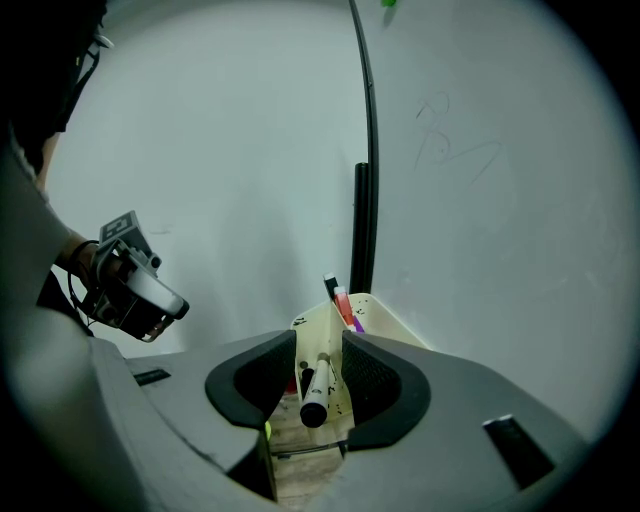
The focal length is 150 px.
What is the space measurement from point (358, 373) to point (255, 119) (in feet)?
2.57

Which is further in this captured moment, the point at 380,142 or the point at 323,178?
the point at 323,178

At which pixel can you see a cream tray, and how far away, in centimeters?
(385, 323), 15.0 centimeters

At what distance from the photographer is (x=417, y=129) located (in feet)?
0.30

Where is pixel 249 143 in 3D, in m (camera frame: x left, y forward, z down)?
(0.280, 0.481, -0.436)

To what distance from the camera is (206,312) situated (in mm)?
568

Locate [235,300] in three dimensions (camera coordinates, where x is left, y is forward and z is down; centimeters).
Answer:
(37.1, 59.2, 20.0)

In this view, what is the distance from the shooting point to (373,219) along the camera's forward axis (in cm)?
17.4

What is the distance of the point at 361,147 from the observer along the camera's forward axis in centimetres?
58.5

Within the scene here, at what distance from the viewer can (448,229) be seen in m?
0.08

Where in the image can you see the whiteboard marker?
(318,385)

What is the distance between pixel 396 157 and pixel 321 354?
0.823 ft

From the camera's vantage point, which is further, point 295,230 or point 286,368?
point 295,230

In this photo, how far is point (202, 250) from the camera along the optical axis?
519 mm

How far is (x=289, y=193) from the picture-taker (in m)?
0.56

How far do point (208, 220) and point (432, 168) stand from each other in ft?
2.21

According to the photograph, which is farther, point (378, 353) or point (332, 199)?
point (332, 199)

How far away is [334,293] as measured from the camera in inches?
6.58

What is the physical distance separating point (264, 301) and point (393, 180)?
0.65m
